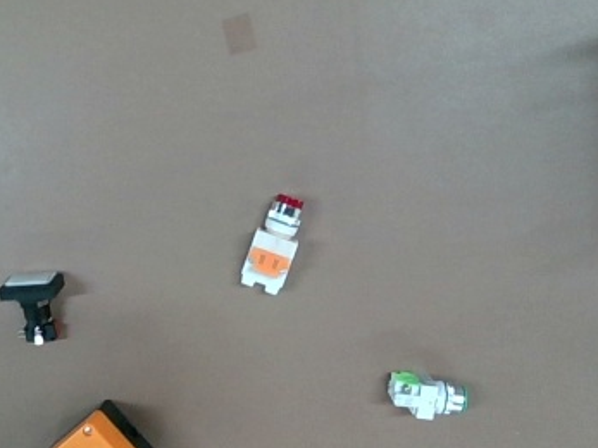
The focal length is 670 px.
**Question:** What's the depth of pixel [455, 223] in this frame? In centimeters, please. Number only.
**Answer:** 59.0

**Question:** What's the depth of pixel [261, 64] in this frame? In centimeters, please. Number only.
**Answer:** 57.4

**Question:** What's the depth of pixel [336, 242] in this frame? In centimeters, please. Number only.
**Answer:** 58.9

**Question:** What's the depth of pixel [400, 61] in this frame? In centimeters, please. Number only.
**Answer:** 57.7

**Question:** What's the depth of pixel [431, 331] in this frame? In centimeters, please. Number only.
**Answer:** 59.8

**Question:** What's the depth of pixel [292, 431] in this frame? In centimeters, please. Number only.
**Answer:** 60.5

